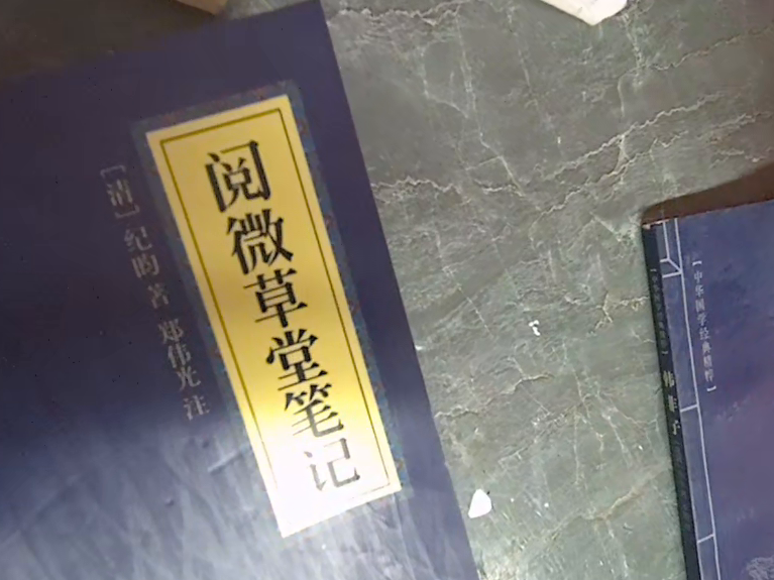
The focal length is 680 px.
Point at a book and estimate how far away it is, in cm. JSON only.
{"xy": [27, 336], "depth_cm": 13.7}
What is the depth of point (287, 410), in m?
0.16
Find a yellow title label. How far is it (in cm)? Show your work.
Position in the image: (236, 177)
Endpoints: (217, 114), (345, 511)
Span in pixels = √((345 − 217)² + (511 − 114)²) = 417 px
Real span ≈ 9.0 cm
Depth = focal length × real span / span in pixels = 680 × 9.0 / 417 = 14.7 cm
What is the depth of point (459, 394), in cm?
22.4
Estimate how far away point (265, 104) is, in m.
0.14
